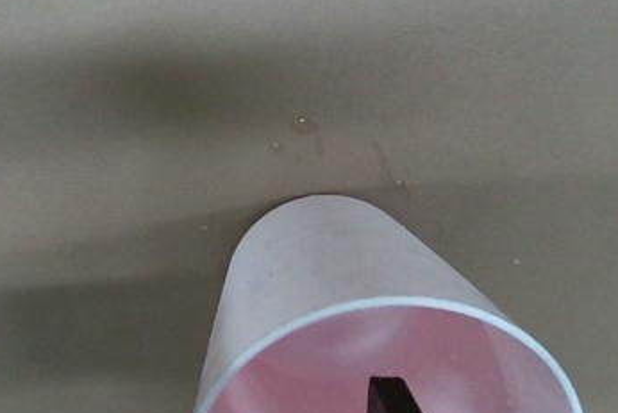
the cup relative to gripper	Right: 3 cm, then up: 3 cm, then back: 3 cm
